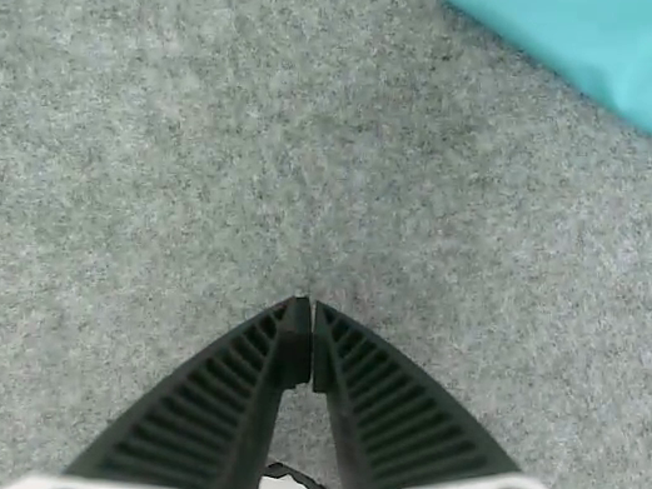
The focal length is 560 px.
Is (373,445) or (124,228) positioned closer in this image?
(373,445)

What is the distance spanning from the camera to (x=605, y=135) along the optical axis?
27.0 cm

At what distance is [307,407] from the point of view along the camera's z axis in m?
0.259

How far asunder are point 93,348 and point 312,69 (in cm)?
16.0

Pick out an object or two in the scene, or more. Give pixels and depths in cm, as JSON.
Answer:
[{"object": "teal shirt", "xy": [611, 10], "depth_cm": 24.4}]

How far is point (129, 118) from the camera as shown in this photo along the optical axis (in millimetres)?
257

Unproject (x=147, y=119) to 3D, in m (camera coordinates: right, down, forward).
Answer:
(-0.081, -0.057, 0.257)

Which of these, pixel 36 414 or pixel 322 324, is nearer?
pixel 322 324

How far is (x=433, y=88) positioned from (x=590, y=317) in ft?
0.435

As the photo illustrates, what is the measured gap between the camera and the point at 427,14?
0.265 metres

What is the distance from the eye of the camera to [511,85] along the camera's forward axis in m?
0.268

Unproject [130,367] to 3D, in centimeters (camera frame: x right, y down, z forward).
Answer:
(-8.6, 5.4, 25.7)

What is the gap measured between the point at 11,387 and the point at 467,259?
21.0 cm

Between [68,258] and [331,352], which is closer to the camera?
[331,352]

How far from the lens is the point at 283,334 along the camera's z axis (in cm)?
12.1

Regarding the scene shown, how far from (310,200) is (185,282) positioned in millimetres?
67

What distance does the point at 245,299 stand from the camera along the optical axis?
10.21 inches

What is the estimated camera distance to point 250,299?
0.259 meters
